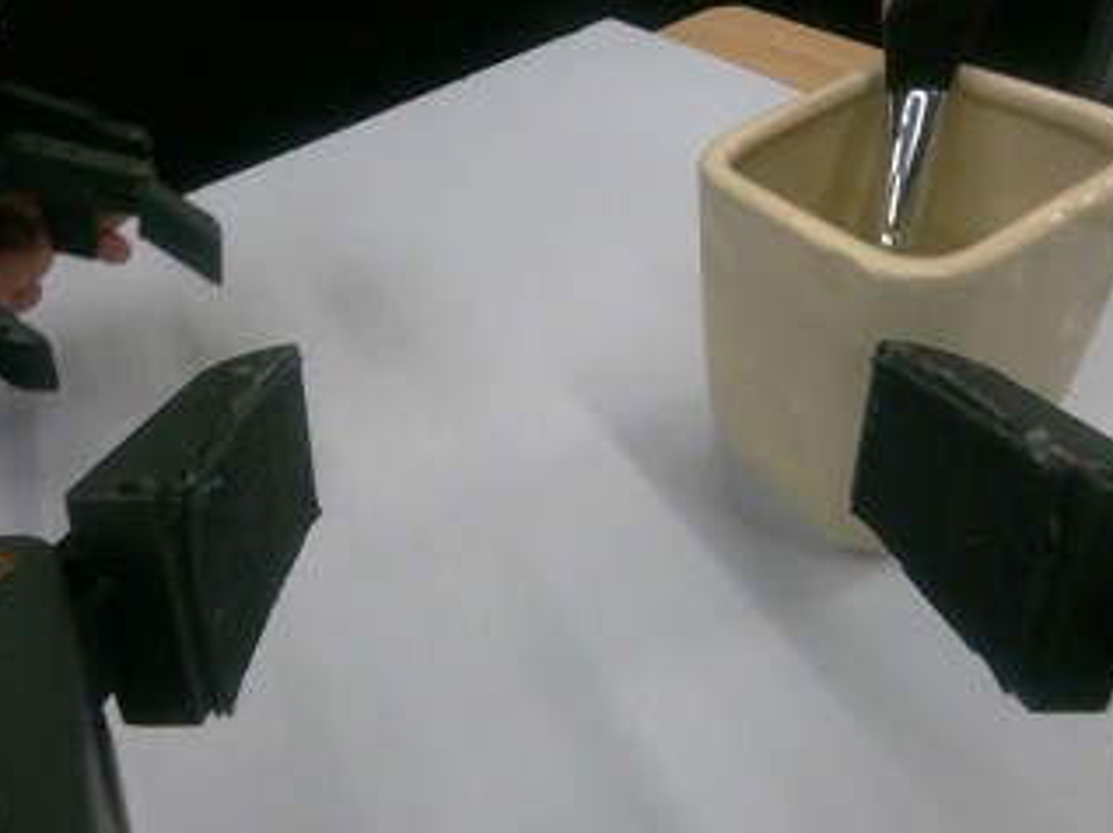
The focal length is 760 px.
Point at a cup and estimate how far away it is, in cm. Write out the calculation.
Position in the image: (1013, 152)
Edges: (702, 212), (1076, 369)
Apparent size = sqrt((1076 - 702)^2 + (369 - 212)^2) = 406 px
Real size: about 10.3 cm
Distance = focal length * real size / apparent size = 760 * 10.3 / 406 = 19.3 cm
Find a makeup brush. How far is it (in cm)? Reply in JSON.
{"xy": [925, 57], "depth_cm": 19.2}
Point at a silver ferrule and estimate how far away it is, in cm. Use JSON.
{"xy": [915, 106], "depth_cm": 19.7}
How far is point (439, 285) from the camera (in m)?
0.366
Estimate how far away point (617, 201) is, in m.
0.389
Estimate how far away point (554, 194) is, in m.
0.403
